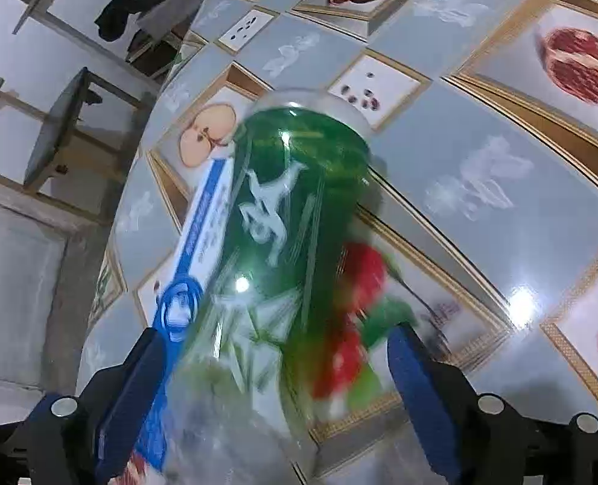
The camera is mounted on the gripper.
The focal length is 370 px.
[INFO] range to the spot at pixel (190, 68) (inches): 15.1
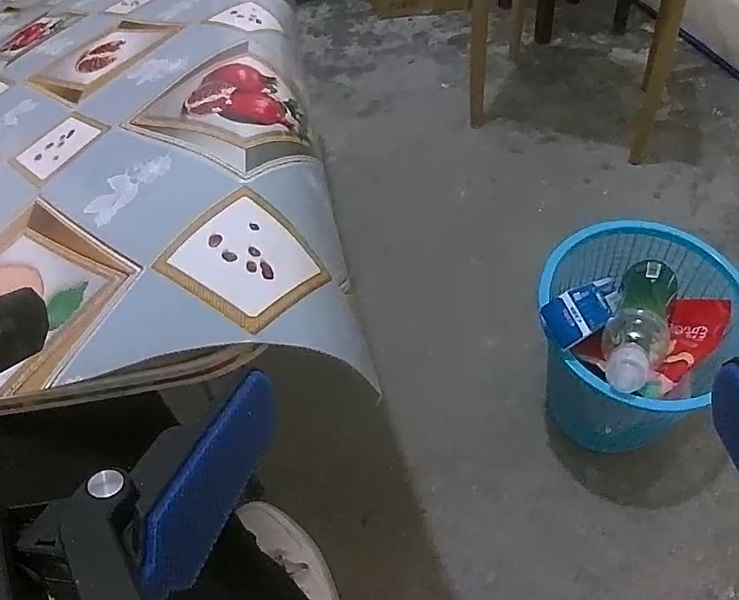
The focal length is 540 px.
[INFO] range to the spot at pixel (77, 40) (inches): 18.3
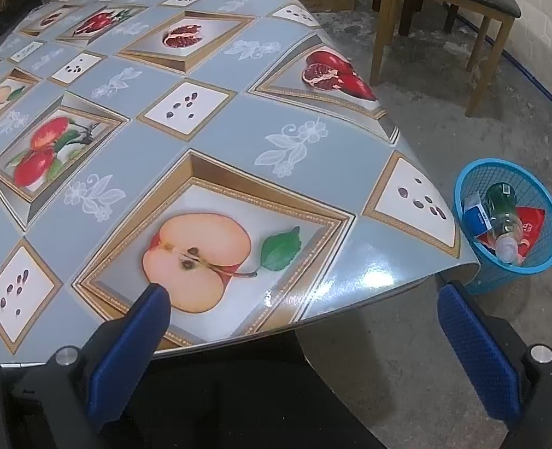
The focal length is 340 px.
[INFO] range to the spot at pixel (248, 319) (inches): 7.0
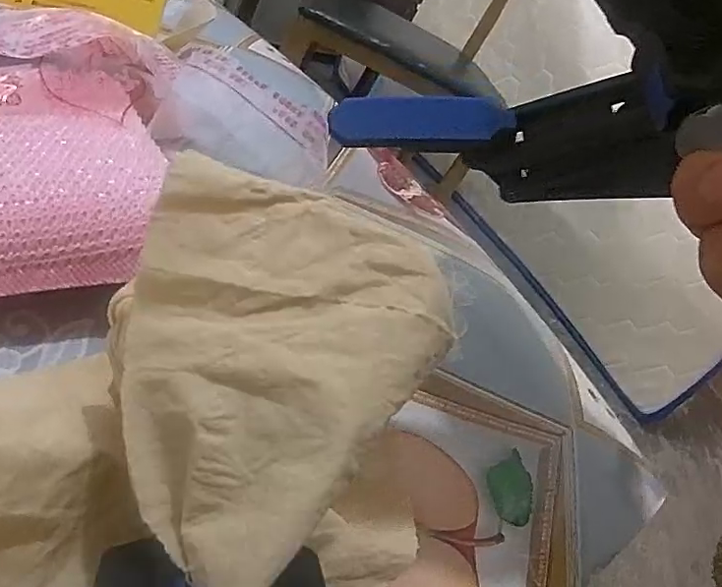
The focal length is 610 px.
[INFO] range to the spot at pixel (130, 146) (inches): 6.6
